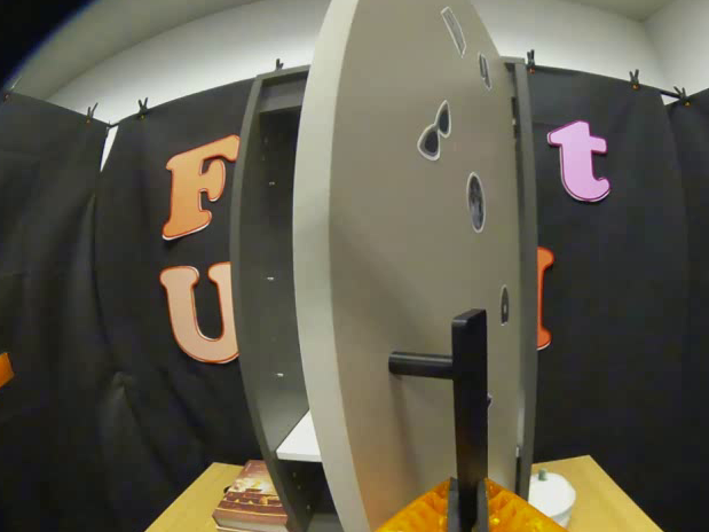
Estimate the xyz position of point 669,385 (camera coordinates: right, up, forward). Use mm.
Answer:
(330, -140, 263)

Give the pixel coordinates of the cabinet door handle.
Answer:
(469, 399)

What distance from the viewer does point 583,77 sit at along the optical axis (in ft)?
1.038

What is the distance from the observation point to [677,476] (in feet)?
0.716

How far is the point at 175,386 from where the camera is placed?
14.92 inches

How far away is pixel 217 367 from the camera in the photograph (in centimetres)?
36.6

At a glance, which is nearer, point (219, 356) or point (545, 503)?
point (545, 503)

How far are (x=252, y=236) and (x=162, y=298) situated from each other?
0.894 ft

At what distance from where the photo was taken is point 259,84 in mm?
163

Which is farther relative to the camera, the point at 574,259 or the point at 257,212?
the point at 574,259

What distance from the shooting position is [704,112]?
24.5cm

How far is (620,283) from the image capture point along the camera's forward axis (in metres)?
0.289

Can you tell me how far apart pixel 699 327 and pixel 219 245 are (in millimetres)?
511

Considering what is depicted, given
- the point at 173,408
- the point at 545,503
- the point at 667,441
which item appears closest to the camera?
the point at 545,503

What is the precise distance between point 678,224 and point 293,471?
0.439 meters

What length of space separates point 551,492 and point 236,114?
48.6 centimetres

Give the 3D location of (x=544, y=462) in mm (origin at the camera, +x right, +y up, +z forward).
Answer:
(179, -223, 279)

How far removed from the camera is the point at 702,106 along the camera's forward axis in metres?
0.246
